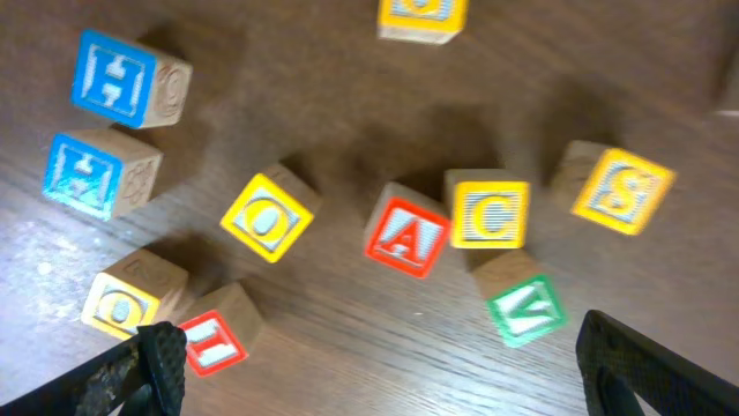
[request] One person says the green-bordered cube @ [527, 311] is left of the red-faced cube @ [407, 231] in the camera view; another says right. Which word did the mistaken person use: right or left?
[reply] Left
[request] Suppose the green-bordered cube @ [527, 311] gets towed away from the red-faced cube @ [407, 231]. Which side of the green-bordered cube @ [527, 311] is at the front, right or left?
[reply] Right
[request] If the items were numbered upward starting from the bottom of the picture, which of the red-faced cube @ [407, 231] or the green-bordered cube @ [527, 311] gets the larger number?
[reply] The red-faced cube
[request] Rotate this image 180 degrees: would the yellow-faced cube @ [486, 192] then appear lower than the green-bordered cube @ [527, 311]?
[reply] Yes
